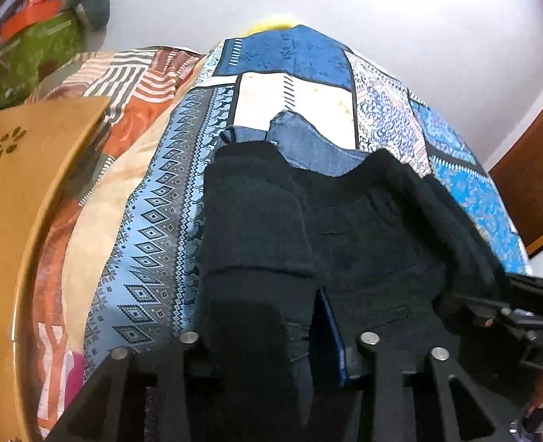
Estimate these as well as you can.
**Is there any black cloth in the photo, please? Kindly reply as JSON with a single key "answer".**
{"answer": "yes"}

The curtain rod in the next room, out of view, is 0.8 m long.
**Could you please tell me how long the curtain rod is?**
The curtain rod is 0.8 m long.

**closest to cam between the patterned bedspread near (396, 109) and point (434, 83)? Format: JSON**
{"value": "patterned bedspread near (396, 109)"}

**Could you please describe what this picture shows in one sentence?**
A black garment lies bunched up on a colourful patchwork-patterned fabric, with dark gripper parts visible along the bottom and right edges.

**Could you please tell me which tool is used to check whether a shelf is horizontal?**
A spirit level

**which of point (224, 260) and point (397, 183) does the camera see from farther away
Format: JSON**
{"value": "point (397, 183)"}

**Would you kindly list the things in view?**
There is a black garment, a multicoloured patchwork-patterned fabric, a tan panel at the left, and dark gripper parts with screws.

